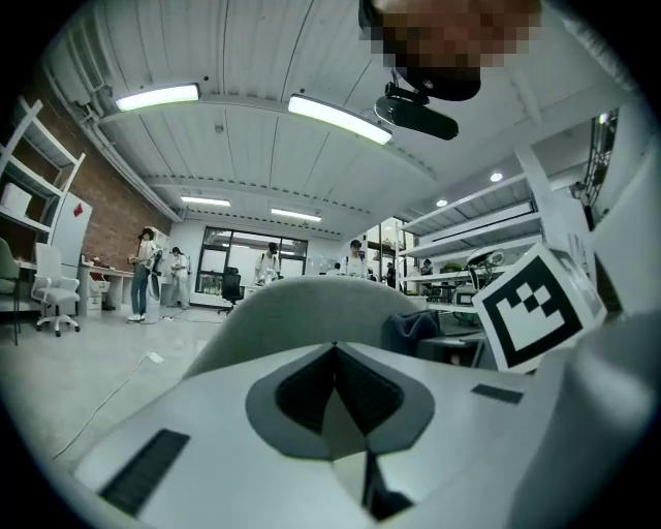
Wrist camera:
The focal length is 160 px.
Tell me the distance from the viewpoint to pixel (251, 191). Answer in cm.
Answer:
293.6
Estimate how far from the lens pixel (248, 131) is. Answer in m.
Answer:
1.647
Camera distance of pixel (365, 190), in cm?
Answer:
304.0
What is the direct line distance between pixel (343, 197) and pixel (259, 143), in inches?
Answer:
80.6
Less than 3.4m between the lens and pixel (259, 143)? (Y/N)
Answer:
Y
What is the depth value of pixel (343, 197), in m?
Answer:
3.372
